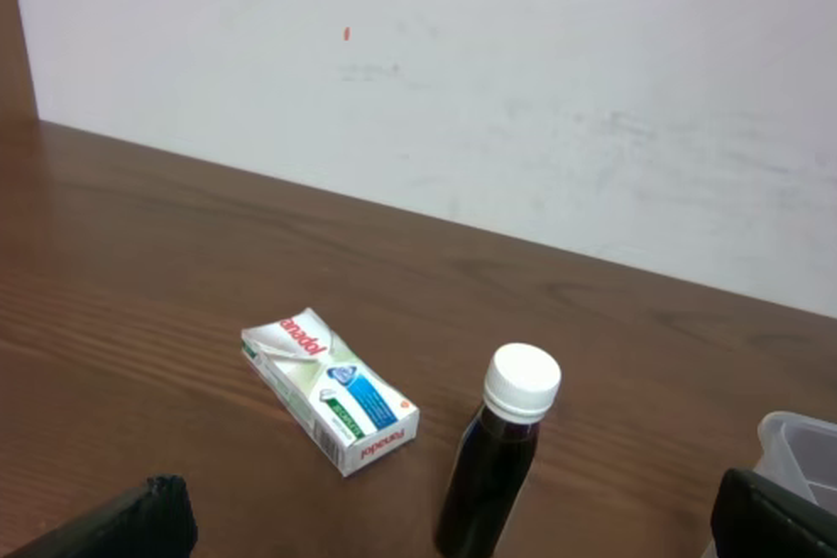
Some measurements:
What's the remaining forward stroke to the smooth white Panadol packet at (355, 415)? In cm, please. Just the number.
16.8
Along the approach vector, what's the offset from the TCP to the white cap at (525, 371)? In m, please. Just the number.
0.118
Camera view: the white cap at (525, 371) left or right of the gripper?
right
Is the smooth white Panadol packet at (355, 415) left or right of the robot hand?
left
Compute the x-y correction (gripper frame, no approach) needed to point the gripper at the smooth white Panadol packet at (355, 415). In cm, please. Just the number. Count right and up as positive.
(-4.5, -11.0)
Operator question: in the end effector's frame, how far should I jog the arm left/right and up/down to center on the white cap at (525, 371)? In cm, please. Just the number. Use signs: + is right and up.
(3.5, -4.9)
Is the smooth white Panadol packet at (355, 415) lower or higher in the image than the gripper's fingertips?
higher
